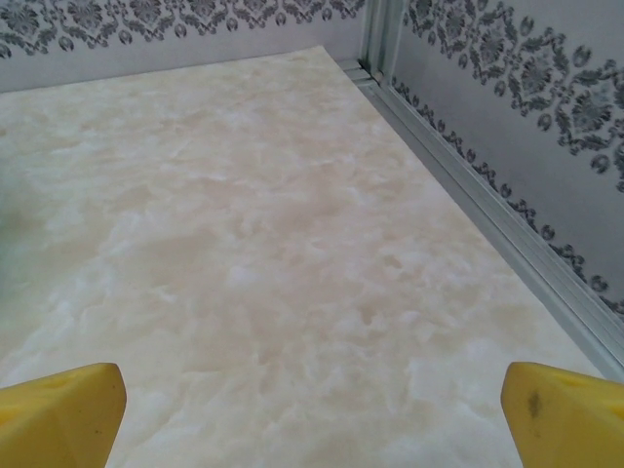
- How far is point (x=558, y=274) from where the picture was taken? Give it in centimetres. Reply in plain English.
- 30.5 centimeters, roughly.
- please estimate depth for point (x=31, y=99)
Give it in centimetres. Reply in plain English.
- Estimated at 40.9 centimeters.
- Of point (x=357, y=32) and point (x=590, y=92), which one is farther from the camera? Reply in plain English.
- Point (x=357, y=32), I'd say.
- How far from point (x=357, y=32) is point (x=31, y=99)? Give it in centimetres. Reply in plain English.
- 39.6 centimeters
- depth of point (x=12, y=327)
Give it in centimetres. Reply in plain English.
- The depth is 23.7 centimeters.
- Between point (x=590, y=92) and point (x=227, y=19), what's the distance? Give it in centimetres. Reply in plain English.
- roughly 37.4 centimeters
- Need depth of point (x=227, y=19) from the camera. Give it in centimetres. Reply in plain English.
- About 44.2 centimeters from the camera.
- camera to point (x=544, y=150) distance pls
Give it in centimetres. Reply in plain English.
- It's roughly 32.5 centimeters from the lens.
